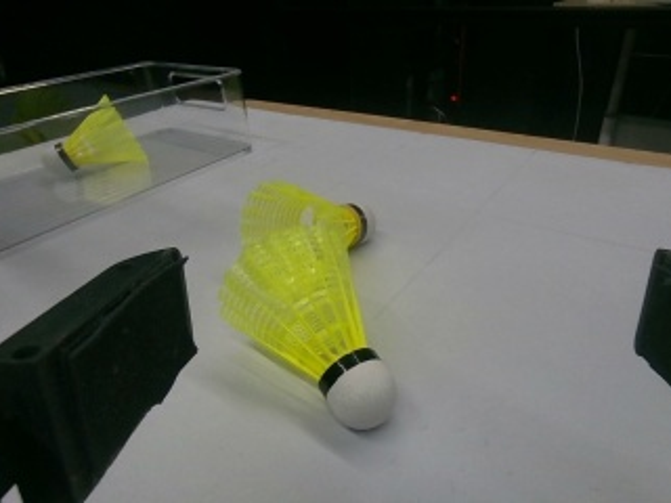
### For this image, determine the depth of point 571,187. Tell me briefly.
Point 571,187 is at a depth of 0.342 meters.

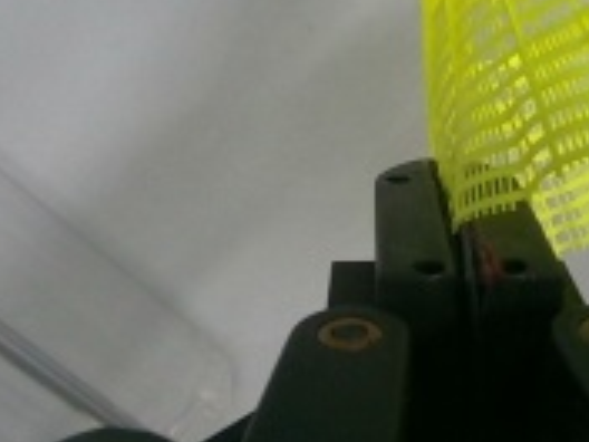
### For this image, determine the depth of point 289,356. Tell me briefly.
Point 289,356 is at a depth of 0.076 meters.

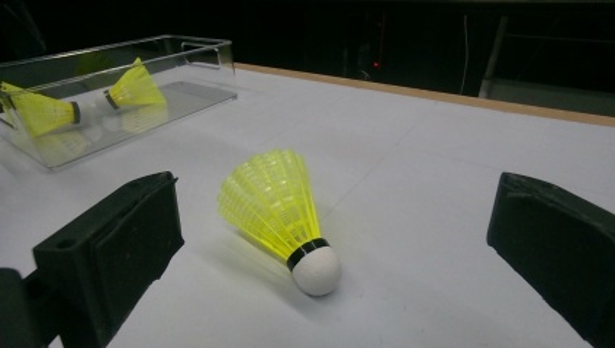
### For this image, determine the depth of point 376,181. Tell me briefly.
Point 376,181 is at a depth of 0.266 meters.

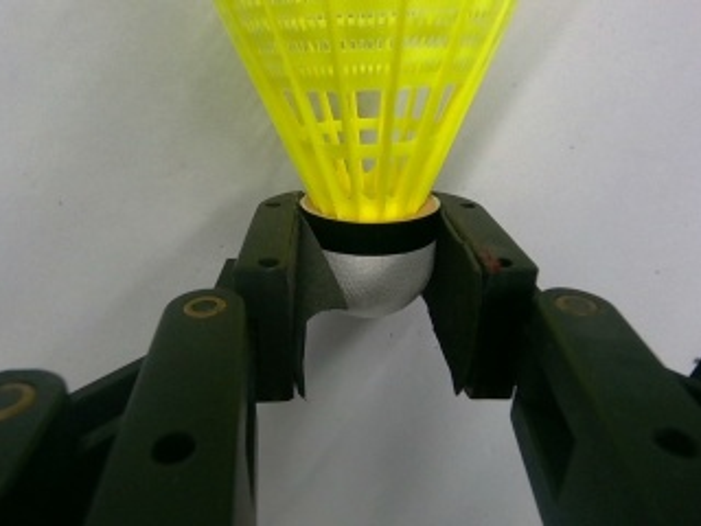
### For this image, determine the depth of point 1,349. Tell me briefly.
Point 1,349 is at a depth of 0.105 meters.

